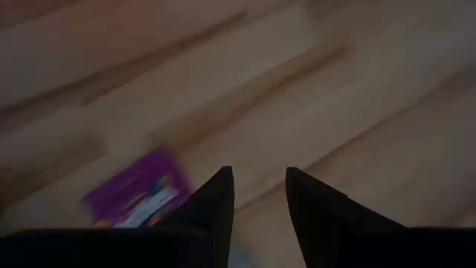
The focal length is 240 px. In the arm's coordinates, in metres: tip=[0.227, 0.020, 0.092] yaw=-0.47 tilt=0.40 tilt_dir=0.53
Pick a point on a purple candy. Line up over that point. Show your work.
Purple candy: at (137, 195)
Where the gripper would land: (226, 156)
Error right in the image ≈ -0.073 m
Error up in the image ≈ -0.030 m
Image right, in the arm's axes = (cos(yaw), sin(yaw)) = (cos(-0.47), sin(-0.47)) = (0.892, -0.453)
Image up, in the arm's axes = (-sin(yaw), cos(yaw)) = (0.453, 0.892)
Move = error right × image right + error up × image up = -0.073 × (0.892, -0.453) + (-0.030) × (0.453, 0.892) = (-0.079, 0.006) m
New position = tip + move = (0.227, 0.020) + (-0.079, 0.006) = (0.148, 0.026) m
Length of the move = √((-0.079)² + 0.006²) = 0.079 m
Lined up already (within 0.02 m)? 0.079 ≥ 0.02, so no
